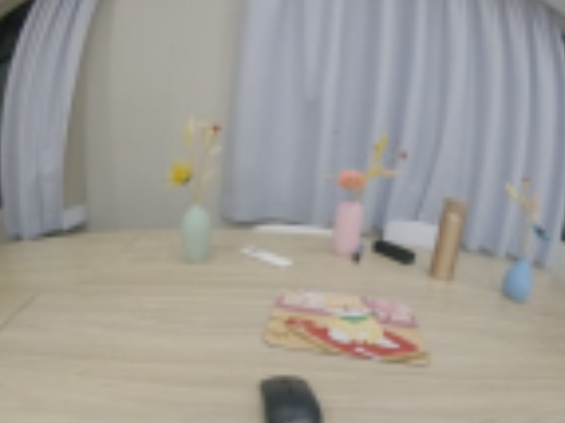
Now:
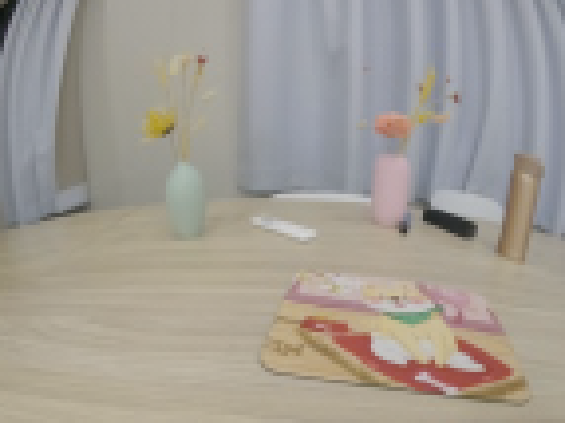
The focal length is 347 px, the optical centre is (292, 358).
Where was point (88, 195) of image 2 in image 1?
[87, 216]
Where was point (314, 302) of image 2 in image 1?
[292, 308]
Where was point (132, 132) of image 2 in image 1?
[131, 161]
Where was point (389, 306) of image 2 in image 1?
[341, 311]
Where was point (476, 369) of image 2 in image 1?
[393, 347]
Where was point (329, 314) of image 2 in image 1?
[303, 315]
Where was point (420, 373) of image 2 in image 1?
[358, 348]
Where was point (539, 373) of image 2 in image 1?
[442, 351]
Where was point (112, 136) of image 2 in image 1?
[112, 163]
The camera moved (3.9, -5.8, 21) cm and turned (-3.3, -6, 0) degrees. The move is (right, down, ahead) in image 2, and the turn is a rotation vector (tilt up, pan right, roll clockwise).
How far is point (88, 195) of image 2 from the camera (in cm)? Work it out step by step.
In image 1: (87, 216)
Lens distortion: too large to triangulate
Depth by eye ≈ 112.8 cm
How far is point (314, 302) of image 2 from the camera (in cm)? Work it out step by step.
In image 1: (292, 308)
Lens distortion: small
Without the rotation = (292, 308) rotated by (3.3, 6, 0) degrees = (329, 287)
Shift in x = 329 - 314 = 15 px
Pixels from centre = 329 - 292 = 37 px
Depth = (focal length × move right - pixels from centre × move ahead) / shift = (347 × 3.9 - 37 × 21) / 15 = (1353.3 - 777) / 15 = 576.3 / 15 = 38.4 cm
